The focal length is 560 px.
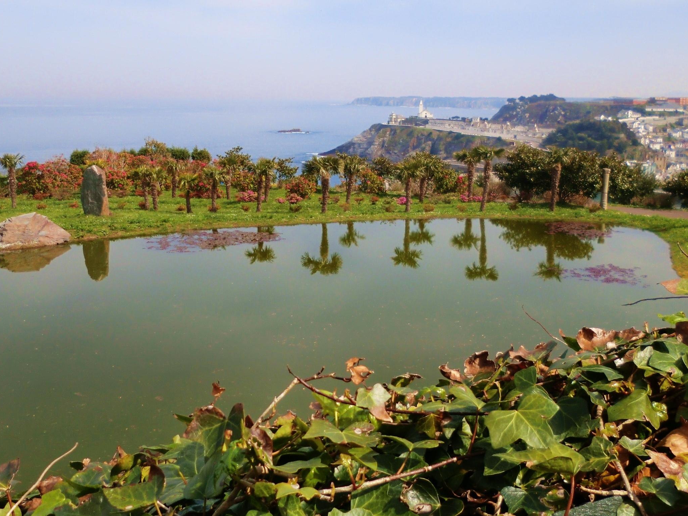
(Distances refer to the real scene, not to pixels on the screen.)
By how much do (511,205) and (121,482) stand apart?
20.1m

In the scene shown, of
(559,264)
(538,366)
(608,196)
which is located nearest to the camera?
(538,366)

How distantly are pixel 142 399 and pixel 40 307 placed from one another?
14.1 ft

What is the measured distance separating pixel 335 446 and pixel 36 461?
557cm

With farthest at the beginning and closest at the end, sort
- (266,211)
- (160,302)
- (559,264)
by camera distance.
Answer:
(266,211)
(559,264)
(160,302)

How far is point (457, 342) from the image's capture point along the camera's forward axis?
8025 millimetres

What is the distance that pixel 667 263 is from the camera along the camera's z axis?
1274 centimetres

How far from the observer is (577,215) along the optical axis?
1878cm

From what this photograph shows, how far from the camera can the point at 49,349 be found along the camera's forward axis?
7.87 meters

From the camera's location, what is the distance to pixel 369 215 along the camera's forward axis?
60.5 feet

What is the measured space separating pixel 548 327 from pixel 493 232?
26.3 ft

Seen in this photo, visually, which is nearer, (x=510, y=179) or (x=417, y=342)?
(x=417, y=342)

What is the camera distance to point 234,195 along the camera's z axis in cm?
2301

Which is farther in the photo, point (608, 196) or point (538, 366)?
point (608, 196)

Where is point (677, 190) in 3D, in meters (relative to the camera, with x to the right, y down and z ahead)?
(13.15, -2.66, 22.07)

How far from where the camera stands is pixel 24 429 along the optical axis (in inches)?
232

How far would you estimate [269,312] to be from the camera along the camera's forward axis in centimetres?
927

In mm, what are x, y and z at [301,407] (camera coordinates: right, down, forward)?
(-485, 1704, 6376)

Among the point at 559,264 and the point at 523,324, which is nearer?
the point at 523,324

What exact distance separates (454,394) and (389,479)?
0.25 metres

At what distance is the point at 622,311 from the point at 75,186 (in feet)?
70.2

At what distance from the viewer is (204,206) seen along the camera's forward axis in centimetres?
2018

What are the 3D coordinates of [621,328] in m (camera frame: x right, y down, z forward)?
(4.17, 1.05, 8.42)
